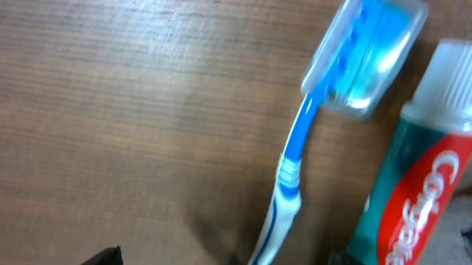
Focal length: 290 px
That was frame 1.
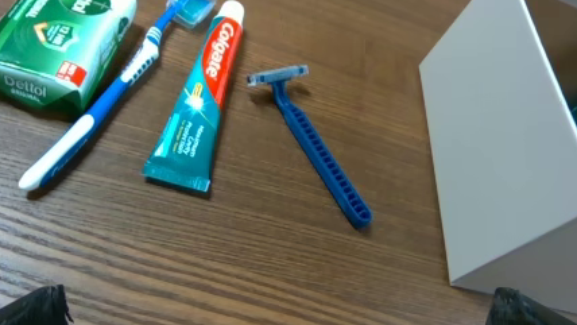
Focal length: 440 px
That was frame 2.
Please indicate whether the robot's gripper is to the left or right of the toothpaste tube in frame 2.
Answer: Right
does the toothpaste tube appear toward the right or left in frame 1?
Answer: Right
